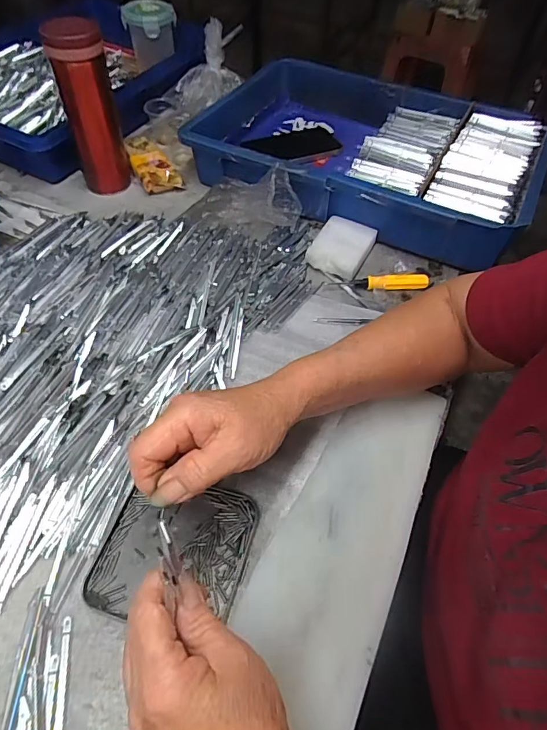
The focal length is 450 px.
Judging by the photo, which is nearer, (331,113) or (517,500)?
(517,500)

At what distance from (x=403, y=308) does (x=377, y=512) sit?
16.1 cm

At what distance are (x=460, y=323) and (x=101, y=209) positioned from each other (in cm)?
46.1

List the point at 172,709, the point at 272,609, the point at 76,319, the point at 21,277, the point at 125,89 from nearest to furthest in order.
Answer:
the point at 172,709
the point at 272,609
the point at 76,319
the point at 21,277
the point at 125,89

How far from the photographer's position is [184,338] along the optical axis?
425 millimetres

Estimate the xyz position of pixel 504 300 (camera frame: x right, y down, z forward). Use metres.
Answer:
(0.159, -0.045, 0.308)

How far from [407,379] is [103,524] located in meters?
0.26

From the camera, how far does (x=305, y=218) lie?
56.9 centimetres

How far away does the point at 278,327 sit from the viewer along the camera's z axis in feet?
1.52

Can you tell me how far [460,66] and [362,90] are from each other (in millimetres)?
925

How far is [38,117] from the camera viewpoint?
22.64 inches

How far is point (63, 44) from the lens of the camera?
0.45 meters

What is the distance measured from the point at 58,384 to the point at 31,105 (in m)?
0.41

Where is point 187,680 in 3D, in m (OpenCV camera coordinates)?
(-0.040, 0.146, 0.219)

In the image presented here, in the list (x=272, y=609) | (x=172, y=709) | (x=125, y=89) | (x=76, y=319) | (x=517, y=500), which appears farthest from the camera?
(x=125, y=89)

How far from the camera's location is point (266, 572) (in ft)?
1.08

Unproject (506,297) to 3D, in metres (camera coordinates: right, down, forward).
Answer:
(0.161, -0.046, 0.309)

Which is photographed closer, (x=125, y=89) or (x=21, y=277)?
(x=21, y=277)

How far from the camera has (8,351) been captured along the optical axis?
1.265ft

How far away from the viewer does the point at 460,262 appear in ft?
1.66

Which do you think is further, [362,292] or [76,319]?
[362,292]

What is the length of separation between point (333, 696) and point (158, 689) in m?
0.12

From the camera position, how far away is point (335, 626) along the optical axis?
30.9 centimetres
